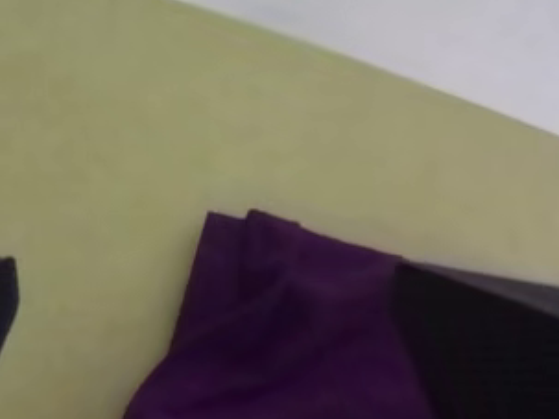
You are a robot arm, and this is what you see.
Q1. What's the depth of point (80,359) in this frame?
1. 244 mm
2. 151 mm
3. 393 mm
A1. 1

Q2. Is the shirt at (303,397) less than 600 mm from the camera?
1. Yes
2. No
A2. 1

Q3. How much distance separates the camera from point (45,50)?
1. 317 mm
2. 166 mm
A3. 1

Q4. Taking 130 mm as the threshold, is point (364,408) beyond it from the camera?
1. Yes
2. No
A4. 1

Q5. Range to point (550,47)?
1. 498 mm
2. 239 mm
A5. 1

